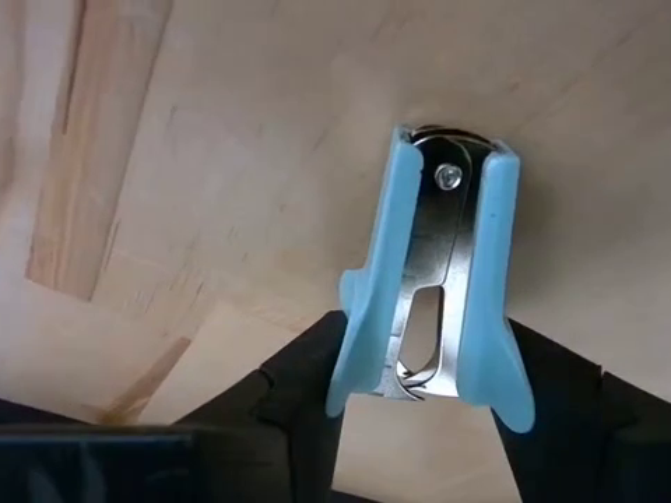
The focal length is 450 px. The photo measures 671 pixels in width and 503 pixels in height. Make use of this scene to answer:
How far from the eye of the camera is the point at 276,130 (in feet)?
0.266

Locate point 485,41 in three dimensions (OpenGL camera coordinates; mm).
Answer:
(22, 31, -66)

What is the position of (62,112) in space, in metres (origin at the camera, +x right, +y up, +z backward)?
(-0.048, 0.025, -0.084)

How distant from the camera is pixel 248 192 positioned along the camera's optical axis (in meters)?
0.092

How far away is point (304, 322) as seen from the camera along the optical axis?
4.79 inches

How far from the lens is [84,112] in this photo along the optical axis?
0.083 m

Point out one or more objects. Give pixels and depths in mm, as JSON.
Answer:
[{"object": "light-blue stapler remover", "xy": [438, 252], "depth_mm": 82}]

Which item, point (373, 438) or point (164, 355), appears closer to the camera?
point (164, 355)

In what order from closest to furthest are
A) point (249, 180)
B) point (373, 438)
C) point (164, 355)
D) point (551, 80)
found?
point (551, 80) < point (249, 180) < point (164, 355) < point (373, 438)

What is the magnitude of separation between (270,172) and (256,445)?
0.055 metres

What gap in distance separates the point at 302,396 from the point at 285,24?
5.4 centimetres

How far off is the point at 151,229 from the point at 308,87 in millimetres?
51

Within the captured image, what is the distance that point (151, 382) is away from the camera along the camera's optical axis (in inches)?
6.10

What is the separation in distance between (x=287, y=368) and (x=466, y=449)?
130 mm

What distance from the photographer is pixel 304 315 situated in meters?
0.119

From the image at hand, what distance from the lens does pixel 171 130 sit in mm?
83

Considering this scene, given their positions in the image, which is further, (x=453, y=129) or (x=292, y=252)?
(x=292, y=252)

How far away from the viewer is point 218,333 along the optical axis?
0.130 meters
